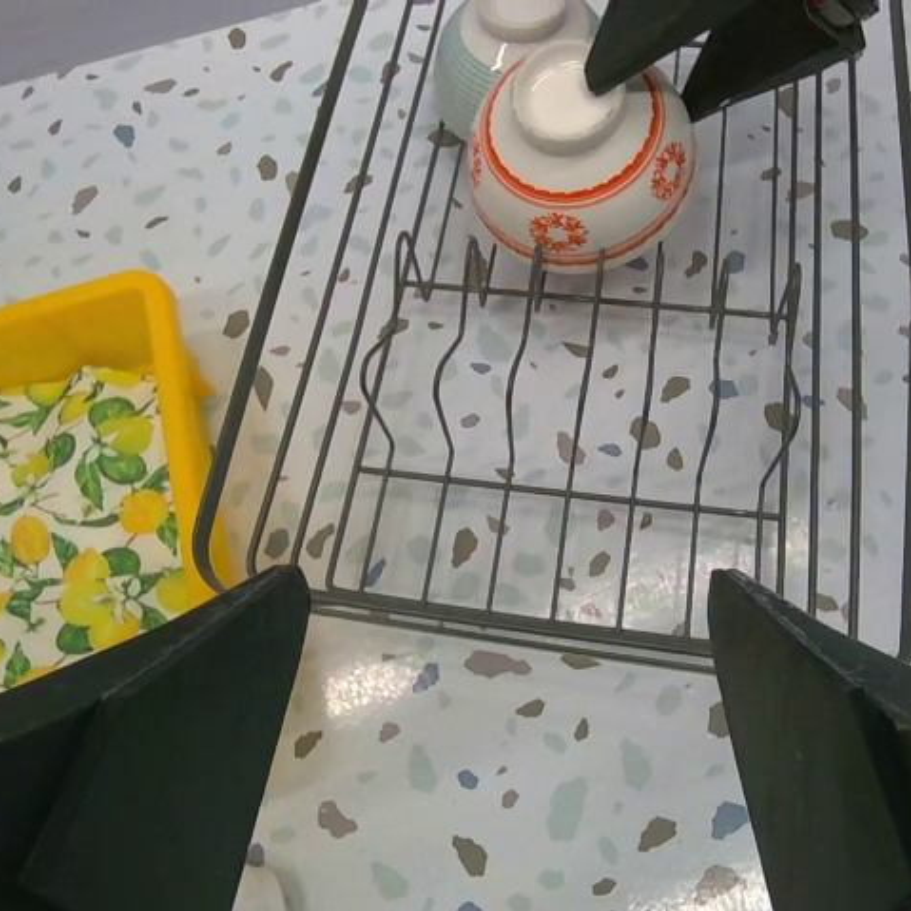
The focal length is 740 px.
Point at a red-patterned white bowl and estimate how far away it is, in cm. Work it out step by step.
Pixel: (582, 175)
Edge pixels: (476, 120), (683, 201)
Apparent size = sqrt((683 - 476)^2 + (201 - 120)^2) = 222 px
Actual size: about 10.1 cm
Depth = focal length * actual size / apparent size = 740 * 10.1 / 222 = 33.7 cm
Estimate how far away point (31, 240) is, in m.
0.449
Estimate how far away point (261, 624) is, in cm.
12.3
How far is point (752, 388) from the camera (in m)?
0.396
